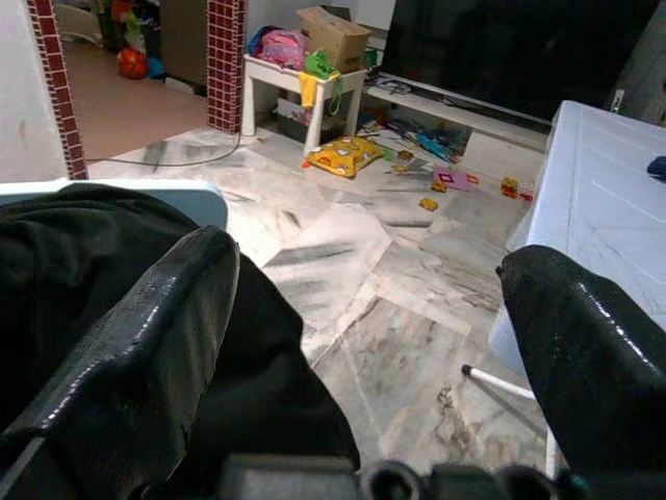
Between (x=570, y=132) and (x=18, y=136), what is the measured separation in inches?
57.41

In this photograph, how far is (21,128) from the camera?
1.276 m

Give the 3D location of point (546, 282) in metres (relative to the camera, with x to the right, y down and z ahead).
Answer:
(0.042, 0.007, 0.083)

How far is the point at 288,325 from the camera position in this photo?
0.424 m

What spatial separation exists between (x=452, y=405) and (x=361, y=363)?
0.832 ft

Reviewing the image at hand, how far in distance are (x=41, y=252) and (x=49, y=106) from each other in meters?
1.288

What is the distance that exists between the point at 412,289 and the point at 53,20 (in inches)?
53.29

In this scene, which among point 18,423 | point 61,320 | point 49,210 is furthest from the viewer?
point 49,210

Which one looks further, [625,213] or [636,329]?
[625,213]

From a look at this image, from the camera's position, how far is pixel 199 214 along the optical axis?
1.658ft

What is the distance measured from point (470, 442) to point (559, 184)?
0.769 metres

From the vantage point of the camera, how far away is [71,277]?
0.953 ft

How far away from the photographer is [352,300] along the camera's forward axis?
134.6 cm

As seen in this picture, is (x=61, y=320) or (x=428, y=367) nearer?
(x=61, y=320)

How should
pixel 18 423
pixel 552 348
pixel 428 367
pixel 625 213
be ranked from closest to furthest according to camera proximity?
pixel 18 423
pixel 552 348
pixel 625 213
pixel 428 367

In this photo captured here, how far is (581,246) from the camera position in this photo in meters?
0.350

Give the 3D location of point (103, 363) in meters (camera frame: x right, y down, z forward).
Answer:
(-0.032, 0.016, 0.059)

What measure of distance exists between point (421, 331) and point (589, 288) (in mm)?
1255

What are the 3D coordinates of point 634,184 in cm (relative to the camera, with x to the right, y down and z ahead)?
(36.7, -7.6, 50.9)

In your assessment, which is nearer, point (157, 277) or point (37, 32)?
point (157, 277)

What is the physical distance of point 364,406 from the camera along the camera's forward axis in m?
1.041

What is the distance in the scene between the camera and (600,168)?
1.758 ft

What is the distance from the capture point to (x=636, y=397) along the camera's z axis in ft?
0.199
